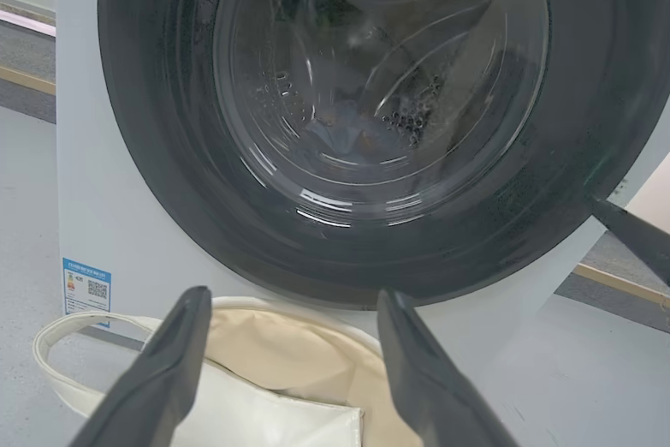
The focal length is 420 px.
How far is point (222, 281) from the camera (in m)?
0.54
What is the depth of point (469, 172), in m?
0.43
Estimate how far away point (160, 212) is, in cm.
49.6
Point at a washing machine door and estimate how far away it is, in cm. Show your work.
Location: (584, 84)
Opposite edges: (121, 131), (650, 131)
Span in pixels = 650 - 121 = 529 px
Real span: about 47.1 cm
Distance = focal length * real span / span in pixels = 420 * 47.1 / 529 = 37.4 cm
